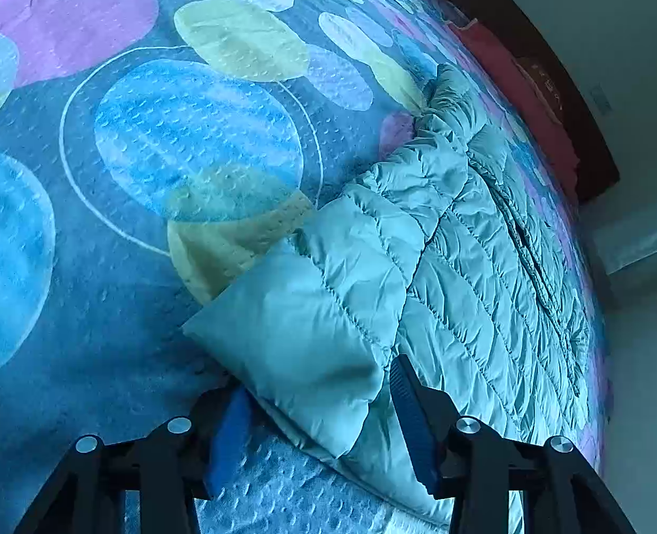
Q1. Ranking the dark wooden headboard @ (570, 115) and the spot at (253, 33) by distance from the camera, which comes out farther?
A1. the dark wooden headboard @ (570, 115)

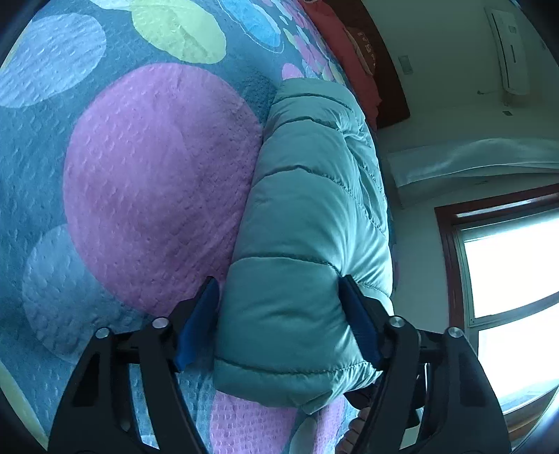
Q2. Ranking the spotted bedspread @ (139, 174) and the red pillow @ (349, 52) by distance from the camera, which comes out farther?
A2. the red pillow

